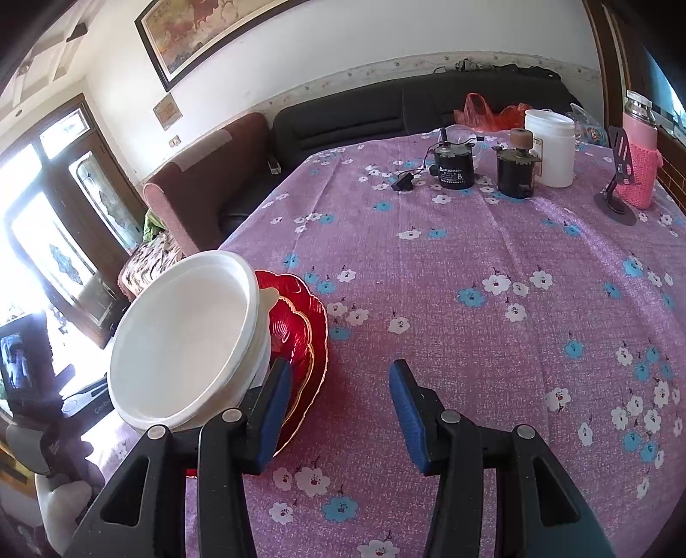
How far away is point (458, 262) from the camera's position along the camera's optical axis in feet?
0.788

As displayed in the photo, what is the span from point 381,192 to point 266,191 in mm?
1091

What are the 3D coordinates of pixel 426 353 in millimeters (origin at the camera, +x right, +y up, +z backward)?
(68, -44, -193)

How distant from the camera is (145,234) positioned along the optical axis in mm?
2118

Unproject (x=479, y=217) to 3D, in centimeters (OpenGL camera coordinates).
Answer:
(16.7, 9.2, -27.0)

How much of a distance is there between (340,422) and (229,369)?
9.4 centimetres

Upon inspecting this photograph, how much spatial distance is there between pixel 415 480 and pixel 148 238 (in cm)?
285.9

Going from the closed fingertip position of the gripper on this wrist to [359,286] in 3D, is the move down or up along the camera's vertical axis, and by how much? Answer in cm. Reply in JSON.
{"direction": "up", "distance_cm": 4.6}

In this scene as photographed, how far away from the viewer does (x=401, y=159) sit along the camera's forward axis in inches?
17.44

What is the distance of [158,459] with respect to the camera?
51mm

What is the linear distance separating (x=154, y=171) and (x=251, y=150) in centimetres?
167.2

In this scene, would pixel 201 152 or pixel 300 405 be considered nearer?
pixel 300 405

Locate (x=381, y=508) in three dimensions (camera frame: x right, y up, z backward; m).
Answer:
(0.028, -0.136, -0.127)

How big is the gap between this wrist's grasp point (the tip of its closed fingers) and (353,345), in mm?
92

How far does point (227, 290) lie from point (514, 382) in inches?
9.09

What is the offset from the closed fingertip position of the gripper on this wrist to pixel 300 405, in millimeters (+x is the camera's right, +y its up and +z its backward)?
(-26, -34, -29)

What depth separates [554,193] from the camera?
254 millimetres

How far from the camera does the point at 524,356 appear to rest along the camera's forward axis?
0.158 meters

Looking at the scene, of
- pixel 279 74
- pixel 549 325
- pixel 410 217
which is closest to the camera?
pixel 549 325

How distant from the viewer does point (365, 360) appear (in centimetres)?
20.7

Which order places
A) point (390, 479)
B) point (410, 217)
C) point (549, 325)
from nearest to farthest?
point (390, 479) → point (549, 325) → point (410, 217)

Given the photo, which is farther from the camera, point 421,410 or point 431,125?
point 431,125

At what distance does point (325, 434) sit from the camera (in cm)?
17.5

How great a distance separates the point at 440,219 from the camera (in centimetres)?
29.2

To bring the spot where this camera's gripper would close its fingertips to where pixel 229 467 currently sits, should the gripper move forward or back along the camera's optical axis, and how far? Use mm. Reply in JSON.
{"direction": "back", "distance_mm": 76}

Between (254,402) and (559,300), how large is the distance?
0.244m
